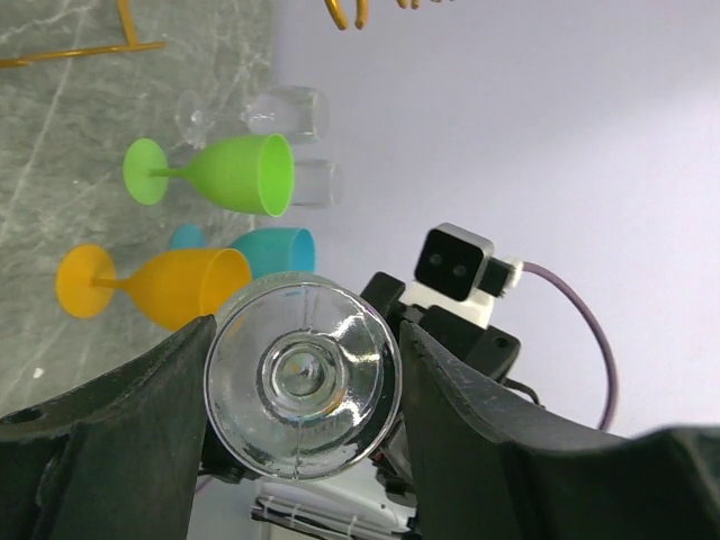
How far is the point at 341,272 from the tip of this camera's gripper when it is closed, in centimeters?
69.3

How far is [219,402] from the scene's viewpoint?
0.132 meters

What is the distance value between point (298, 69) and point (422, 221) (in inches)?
13.60

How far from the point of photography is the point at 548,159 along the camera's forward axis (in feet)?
2.425

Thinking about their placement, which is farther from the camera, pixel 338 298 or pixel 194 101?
pixel 194 101

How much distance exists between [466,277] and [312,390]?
20.8 centimetres

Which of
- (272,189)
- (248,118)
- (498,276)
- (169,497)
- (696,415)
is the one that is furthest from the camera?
(696,415)

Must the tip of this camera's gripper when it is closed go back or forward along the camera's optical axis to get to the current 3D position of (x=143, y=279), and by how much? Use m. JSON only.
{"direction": "forward", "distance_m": 0.269}

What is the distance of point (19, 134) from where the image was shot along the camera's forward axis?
1.277 feet

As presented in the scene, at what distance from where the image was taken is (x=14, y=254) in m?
0.393

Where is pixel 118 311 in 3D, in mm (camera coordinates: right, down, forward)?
(-266, 45, 517)

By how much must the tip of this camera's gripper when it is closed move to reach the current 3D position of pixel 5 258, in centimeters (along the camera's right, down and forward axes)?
(-28.2, -2.8, 23.8)

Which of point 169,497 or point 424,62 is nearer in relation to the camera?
point 169,497

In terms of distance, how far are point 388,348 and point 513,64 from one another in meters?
0.726

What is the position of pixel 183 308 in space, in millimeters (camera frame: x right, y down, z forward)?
(-147, 32, 395)

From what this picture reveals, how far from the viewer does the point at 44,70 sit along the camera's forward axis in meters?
0.407

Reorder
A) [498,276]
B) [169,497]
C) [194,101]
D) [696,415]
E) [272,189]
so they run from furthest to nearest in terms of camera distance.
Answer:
[696,415] > [194,101] > [272,189] > [498,276] > [169,497]

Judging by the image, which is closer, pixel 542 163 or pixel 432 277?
pixel 432 277

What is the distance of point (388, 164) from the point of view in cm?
80.7

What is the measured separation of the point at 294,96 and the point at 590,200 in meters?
0.457

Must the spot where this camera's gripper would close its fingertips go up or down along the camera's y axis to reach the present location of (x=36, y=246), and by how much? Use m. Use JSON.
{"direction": "up", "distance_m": 0.039}

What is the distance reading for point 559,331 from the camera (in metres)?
0.748

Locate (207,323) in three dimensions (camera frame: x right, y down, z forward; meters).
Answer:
(-0.042, 0.015, 0.132)

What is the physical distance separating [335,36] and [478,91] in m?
0.262

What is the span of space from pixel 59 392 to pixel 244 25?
563mm

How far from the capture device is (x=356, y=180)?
825mm

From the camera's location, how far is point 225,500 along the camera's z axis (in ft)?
2.567
